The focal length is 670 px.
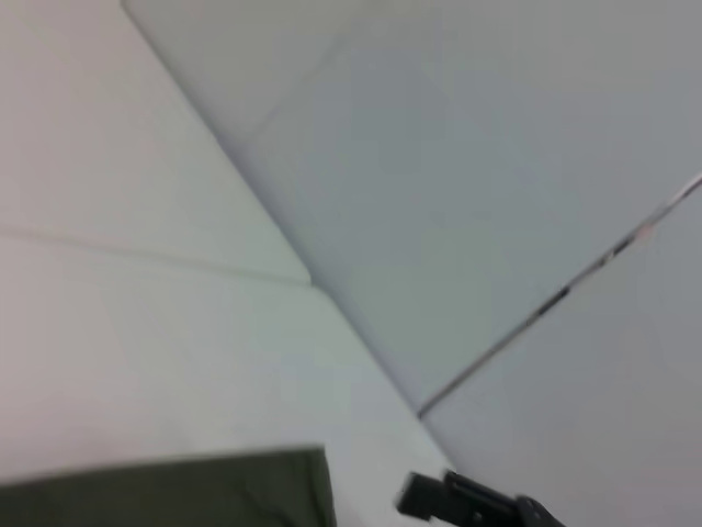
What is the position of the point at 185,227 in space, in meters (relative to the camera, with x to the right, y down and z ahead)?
(-0.136, -0.034, 0.578)

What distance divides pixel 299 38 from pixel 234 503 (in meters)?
0.578

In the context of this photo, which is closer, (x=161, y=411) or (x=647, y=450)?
(x=161, y=411)

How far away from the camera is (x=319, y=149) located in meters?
0.763

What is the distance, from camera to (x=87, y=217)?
0.464 metres

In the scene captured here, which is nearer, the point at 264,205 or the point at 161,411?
the point at 161,411

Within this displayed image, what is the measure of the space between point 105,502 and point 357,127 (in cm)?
53.2

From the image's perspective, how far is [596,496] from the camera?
630 millimetres

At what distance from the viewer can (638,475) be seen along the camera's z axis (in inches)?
24.28

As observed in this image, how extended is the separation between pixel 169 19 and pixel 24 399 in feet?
2.205

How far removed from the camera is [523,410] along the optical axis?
0.660 m

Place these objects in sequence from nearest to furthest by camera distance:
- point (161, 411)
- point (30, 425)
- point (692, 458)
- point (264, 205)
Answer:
point (30, 425) < point (161, 411) < point (692, 458) < point (264, 205)

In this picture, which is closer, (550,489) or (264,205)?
(550,489)

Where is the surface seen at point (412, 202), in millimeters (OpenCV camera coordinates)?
(74, -69, 715)

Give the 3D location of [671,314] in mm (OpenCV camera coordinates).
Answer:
(298, 43, 612)

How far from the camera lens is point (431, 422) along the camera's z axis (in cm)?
69.4

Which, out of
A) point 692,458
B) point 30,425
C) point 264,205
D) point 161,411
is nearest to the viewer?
point 30,425

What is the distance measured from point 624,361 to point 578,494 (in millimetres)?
133

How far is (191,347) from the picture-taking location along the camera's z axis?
0.449 metres

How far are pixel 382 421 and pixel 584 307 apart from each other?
22.1cm

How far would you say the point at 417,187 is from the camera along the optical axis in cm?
71.3

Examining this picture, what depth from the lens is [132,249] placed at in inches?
18.92

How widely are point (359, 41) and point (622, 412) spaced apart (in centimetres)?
47.2
